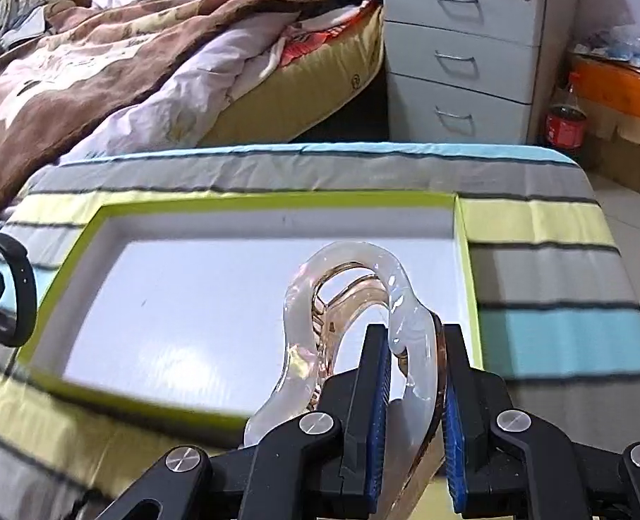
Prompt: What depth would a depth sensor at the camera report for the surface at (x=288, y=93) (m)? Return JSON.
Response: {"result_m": 0.879}

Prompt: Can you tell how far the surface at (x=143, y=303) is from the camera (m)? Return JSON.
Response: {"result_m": 0.288}

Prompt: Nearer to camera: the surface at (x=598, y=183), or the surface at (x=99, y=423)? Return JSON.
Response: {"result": "surface at (x=99, y=423)"}

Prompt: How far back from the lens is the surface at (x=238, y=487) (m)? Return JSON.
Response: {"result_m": 0.069}

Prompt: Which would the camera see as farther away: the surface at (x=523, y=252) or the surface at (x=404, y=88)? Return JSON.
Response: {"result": "surface at (x=404, y=88)"}

